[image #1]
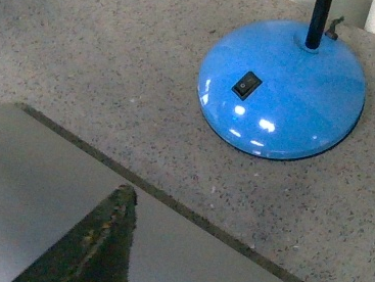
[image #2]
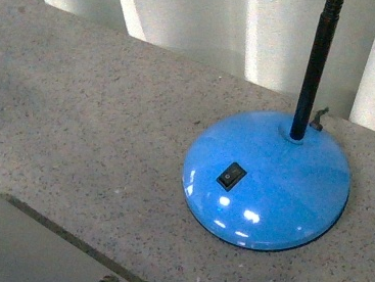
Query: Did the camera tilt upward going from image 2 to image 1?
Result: no
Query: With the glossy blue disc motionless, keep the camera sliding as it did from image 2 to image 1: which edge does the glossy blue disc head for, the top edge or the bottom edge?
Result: the top edge
